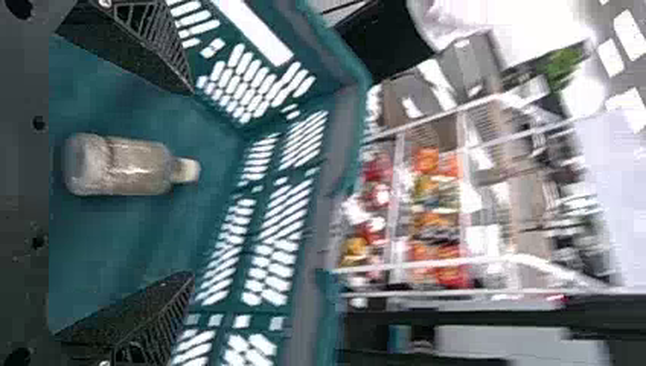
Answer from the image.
<question>Ignore everything else; how wide is the bottle?</question>
<answer>around 6.2 centimetres</answer>
<question>Checking: how far is the bottle from my camera right now?</question>
<answer>around 35.1 centimetres</answer>
